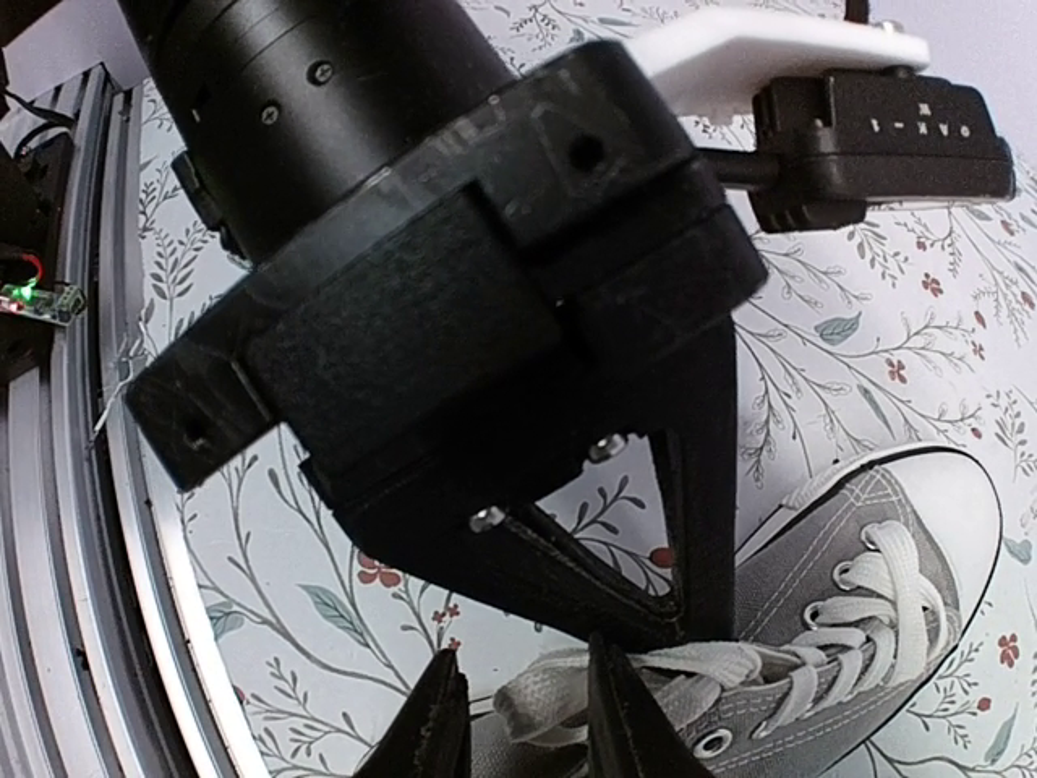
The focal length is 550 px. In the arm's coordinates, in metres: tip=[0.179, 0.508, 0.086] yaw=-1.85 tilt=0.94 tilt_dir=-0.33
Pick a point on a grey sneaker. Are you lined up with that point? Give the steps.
Grey sneaker: at (866, 574)
Where the gripper would land, going straight down: (528, 669)
Offset right in the image: about 0.095 m
Offset up in the image: about 0.014 m
Image right, in the arm's axes = (cos(yaw), sin(yaw)) = (cos(-1.85), sin(-1.85)) = (-0.276, -0.961)
Image up, in the arm's axes = (-sin(yaw), cos(yaw)) = (0.961, -0.276)
Move = offset right * image right + offset up * image up = 0.095 * (-0.276, -0.961) + 0.014 * (0.961, -0.276) = (-0.013, -0.095) m
Target = tip + move = (0.179, 0.508) + (-0.013, -0.095) = (0.166, 0.413) m
Distance to move = sqrt((-0.013)^2 + (-0.095)^2) = 0.096 m
Lined up (within 0.02 m)? 0.096 >= 0.02, so no
